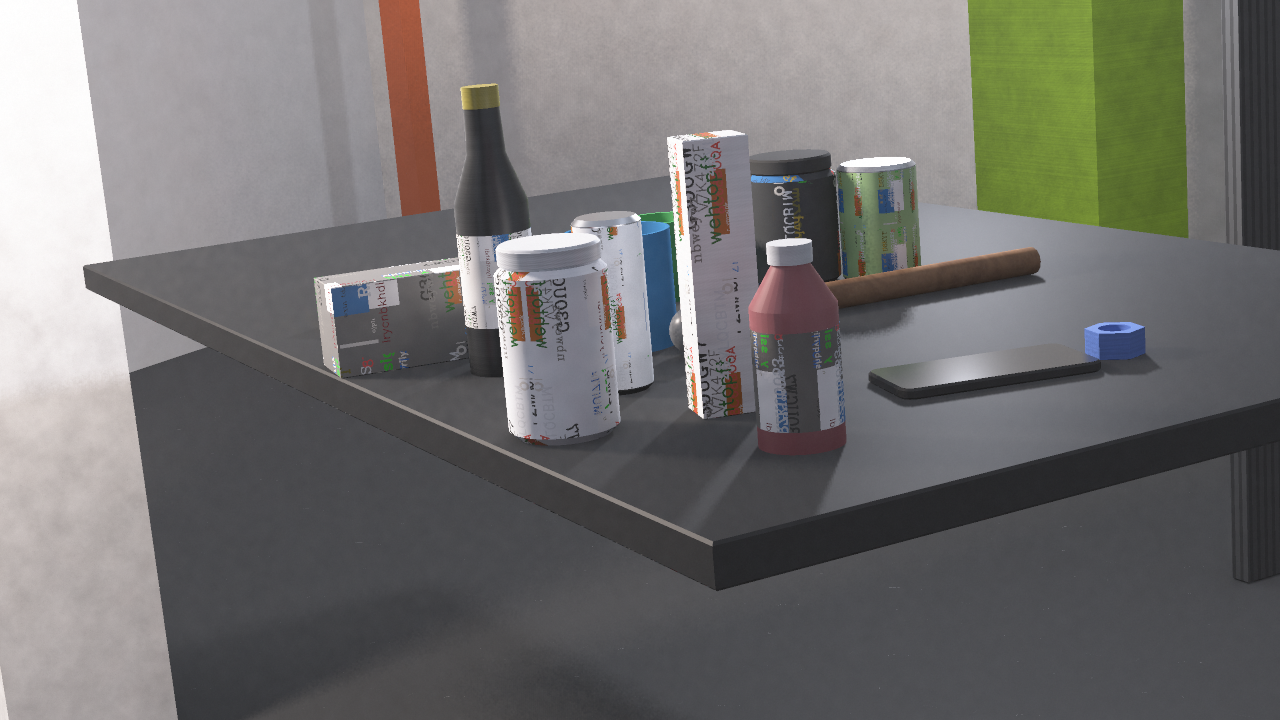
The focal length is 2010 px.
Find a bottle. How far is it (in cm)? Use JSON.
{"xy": [796, 355], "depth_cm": 129.6}
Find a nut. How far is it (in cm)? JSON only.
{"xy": [1115, 340], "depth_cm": 149.4}
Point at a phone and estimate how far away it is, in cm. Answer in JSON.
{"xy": [983, 371], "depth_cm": 146.1}
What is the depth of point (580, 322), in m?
1.367
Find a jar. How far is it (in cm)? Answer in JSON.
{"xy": [556, 339], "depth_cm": 136.4}
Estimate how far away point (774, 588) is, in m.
3.130
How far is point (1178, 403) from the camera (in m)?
1.359
